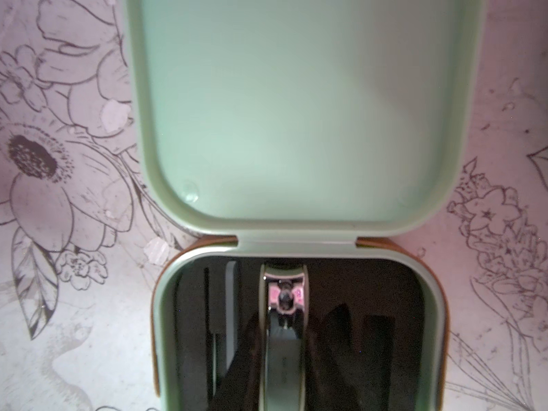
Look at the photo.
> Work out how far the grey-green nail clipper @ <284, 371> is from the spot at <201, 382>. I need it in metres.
0.051 meters
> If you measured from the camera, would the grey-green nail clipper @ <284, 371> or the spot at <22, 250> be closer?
the grey-green nail clipper @ <284, 371>
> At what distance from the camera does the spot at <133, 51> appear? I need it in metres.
0.075 meters
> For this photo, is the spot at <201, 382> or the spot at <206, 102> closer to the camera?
the spot at <206, 102>
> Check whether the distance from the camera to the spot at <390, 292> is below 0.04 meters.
no
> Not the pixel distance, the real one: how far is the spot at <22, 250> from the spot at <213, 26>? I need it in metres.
0.129 meters
